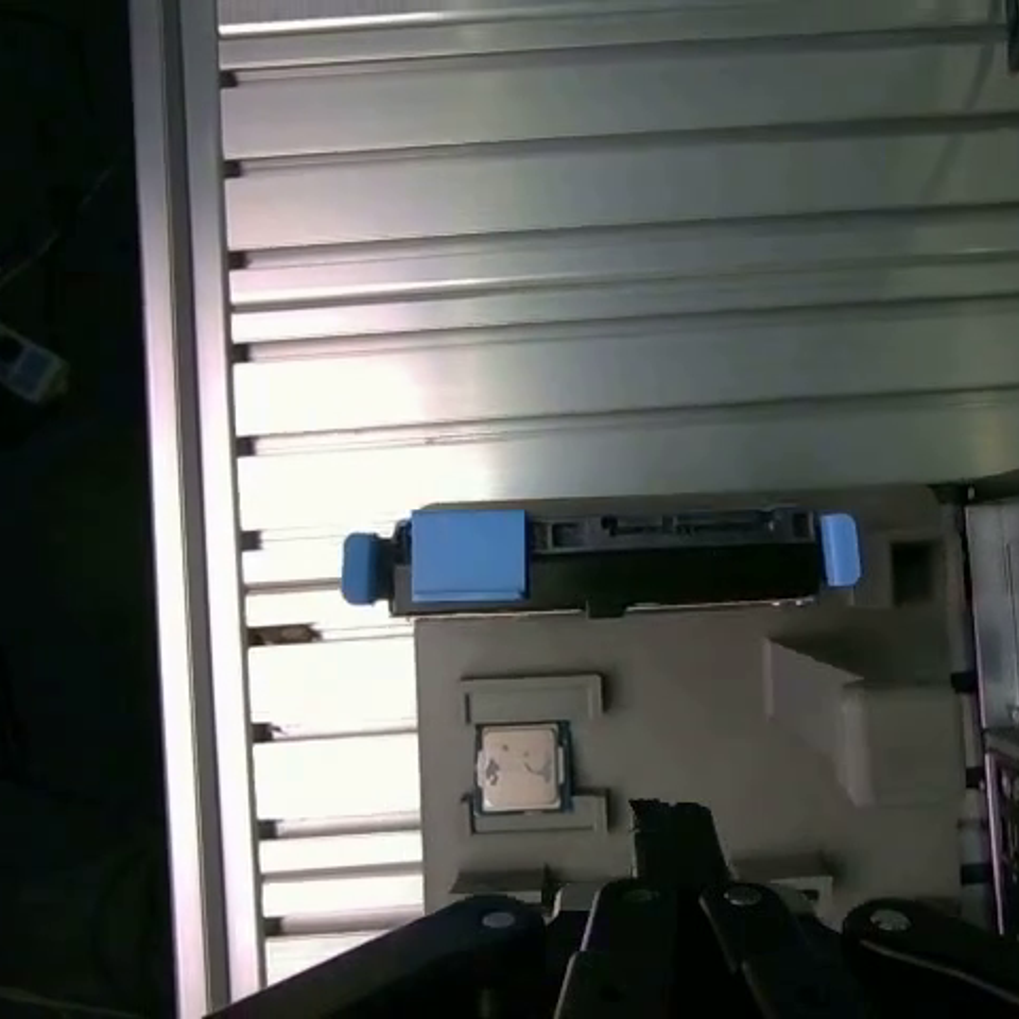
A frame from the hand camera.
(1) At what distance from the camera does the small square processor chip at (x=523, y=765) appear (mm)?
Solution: about 331 mm
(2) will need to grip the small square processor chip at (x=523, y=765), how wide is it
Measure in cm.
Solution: about 3.6 cm
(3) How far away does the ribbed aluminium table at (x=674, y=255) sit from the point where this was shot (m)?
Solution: about 0.358 m
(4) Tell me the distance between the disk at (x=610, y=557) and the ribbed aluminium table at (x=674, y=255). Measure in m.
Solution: about 0.205 m
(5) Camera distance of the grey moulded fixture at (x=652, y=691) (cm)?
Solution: about 34.1 cm
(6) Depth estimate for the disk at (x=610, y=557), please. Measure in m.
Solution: about 0.196 m
